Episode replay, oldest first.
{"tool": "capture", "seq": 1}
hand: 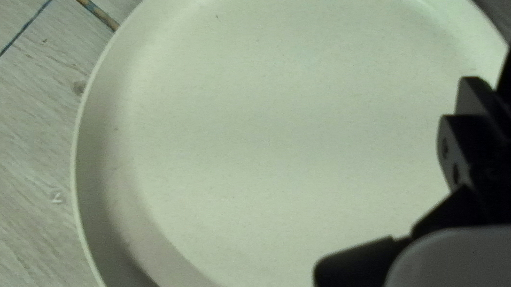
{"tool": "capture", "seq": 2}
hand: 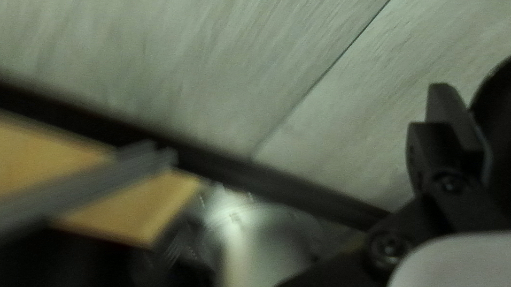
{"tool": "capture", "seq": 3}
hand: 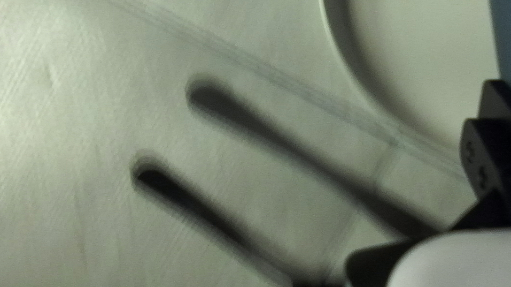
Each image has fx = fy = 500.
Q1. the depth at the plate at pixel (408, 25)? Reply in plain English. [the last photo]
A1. Its depth is about 295 mm.

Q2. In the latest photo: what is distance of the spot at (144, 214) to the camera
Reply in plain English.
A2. Its depth is about 333 mm.

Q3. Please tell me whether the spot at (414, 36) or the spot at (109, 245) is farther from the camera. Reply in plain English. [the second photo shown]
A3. The spot at (109, 245) is the more distant one.

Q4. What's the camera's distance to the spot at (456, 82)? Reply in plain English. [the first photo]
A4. Estimated at 283 mm.

